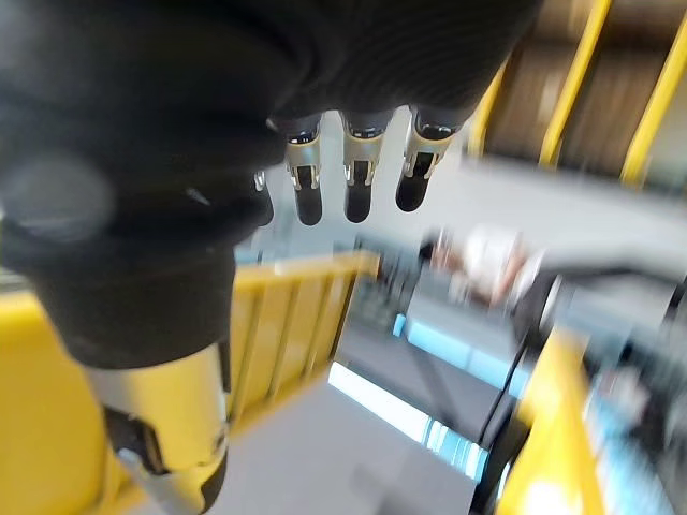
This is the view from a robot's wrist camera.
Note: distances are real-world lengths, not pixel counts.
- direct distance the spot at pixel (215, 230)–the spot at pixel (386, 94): 5.1 centimetres
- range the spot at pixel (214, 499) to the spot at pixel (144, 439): 5.1 centimetres
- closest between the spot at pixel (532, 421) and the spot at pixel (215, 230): the spot at pixel (215, 230)
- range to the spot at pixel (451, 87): 7.9 centimetres
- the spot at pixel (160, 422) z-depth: 8.1 centimetres
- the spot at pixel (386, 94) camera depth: 7.7 centimetres
